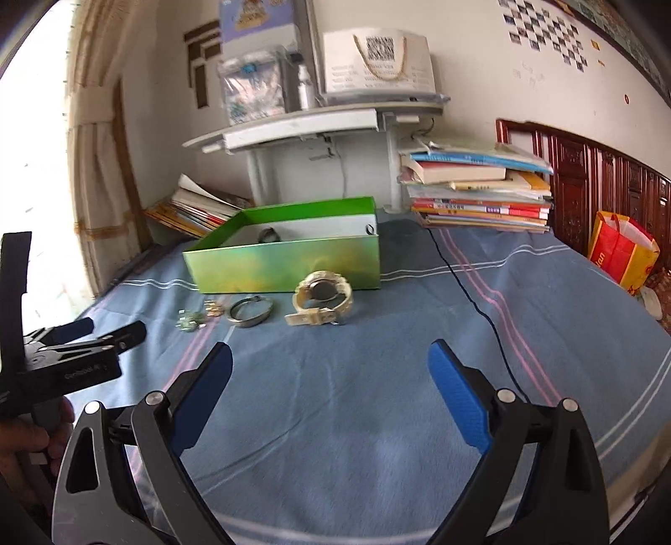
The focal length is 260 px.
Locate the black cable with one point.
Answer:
[473, 302]

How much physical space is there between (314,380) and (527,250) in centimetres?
38.9

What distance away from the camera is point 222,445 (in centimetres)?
15.8

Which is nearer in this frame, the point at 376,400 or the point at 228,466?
the point at 228,466

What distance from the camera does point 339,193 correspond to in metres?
0.68

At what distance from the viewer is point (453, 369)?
8.4 cm

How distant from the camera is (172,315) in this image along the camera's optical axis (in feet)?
1.07

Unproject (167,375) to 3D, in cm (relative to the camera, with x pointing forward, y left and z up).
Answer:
(22.5, 18.0, -11.2)

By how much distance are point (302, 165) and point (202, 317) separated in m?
0.49

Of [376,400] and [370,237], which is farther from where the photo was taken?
[370,237]

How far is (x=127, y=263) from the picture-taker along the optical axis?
1.606ft

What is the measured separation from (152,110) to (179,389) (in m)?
0.84

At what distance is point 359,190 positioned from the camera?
67.1cm

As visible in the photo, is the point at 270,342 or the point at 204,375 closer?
the point at 204,375

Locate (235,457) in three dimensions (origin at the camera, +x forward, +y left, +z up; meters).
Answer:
(0.149, 0.073, -0.140)

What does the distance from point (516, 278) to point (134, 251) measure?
0.78 meters

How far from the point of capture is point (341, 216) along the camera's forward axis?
495 millimetres

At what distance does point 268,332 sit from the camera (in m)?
0.28
